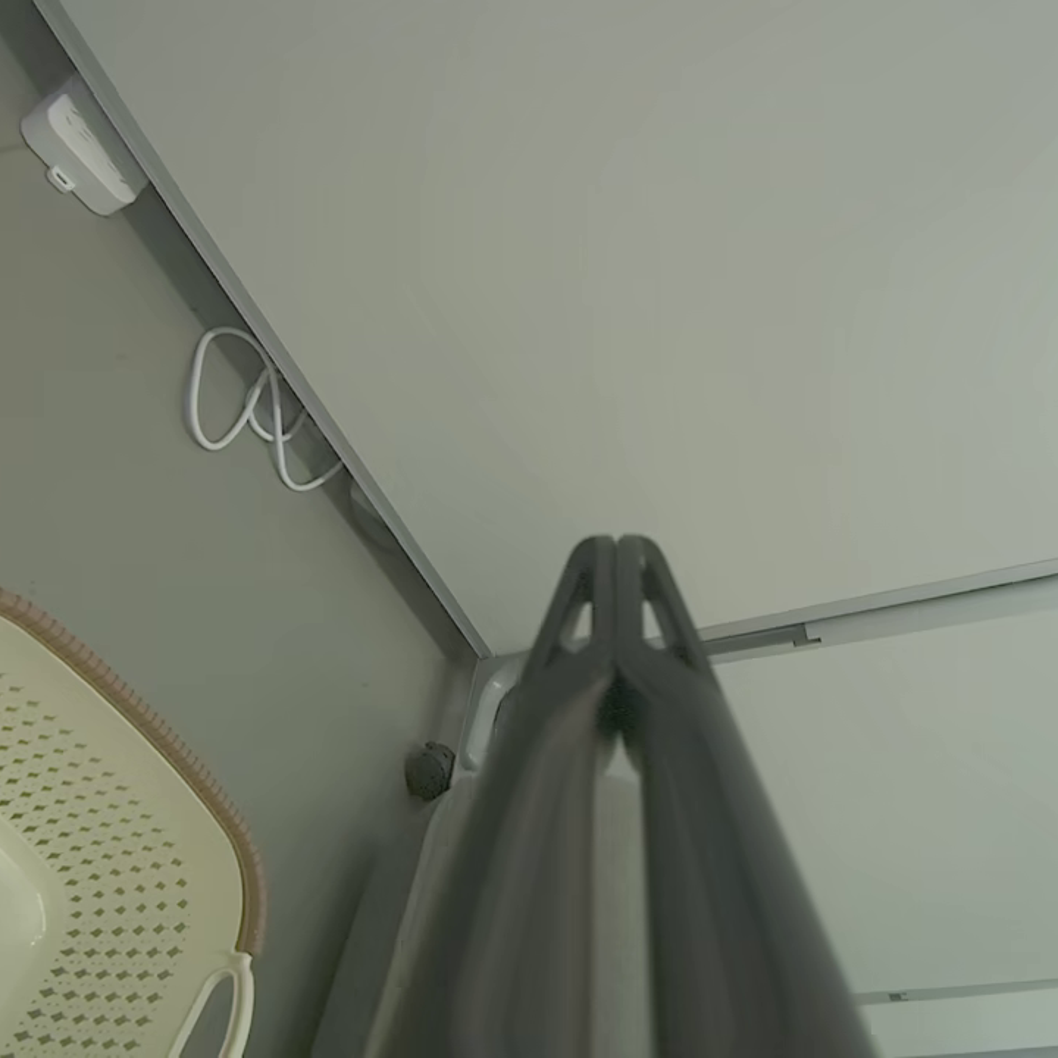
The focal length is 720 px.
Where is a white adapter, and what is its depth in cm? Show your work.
Position in the image: (71, 134)
Edge pixels: (47, 175), (114, 131)
Size in the image = sqrt((114 - 47)**2 + (175 - 131)**2) = 80 px
Real size ~ 6.9 cm
Depth = focal length * real size / size in the image = 720 * 6.9 / 80 = 62.1 cm
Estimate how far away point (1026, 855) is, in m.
1.168
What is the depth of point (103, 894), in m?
0.442
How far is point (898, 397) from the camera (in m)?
0.708
